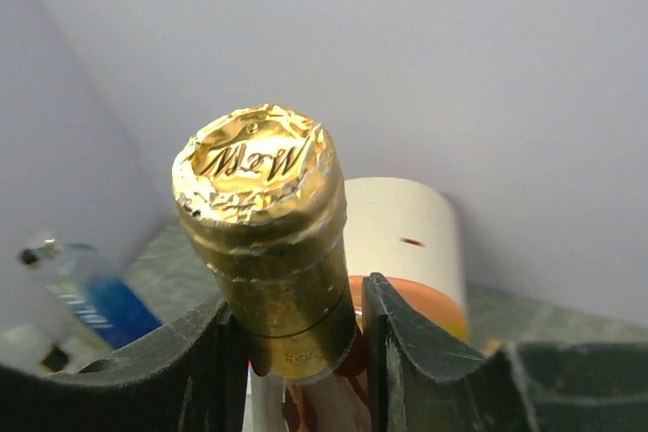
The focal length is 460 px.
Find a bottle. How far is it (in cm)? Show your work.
Location: (71, 269)
Edge pixels: (70, 310), (112, 265)
Size in the image = sqrt((112 - 70)^2 + (310 - 265)^2) = 62 px
Real size: about 7.9 cm
Depth = focal length * real size / size in the image = 460 * 7.9 / 62 = 58.6 cm
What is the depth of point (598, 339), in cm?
64.4
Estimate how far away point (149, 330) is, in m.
0.708
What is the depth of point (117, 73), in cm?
78.9
